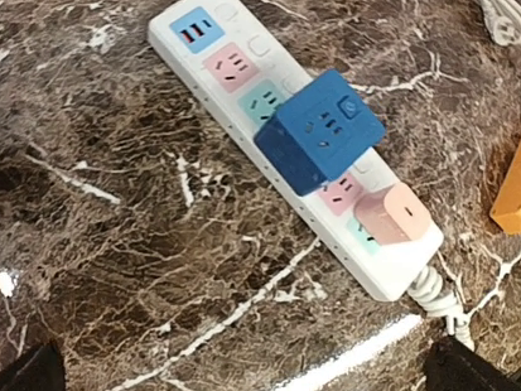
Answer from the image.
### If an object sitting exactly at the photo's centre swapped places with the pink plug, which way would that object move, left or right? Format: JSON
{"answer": "right"}

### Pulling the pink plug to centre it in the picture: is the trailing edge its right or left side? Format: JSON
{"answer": "right"}

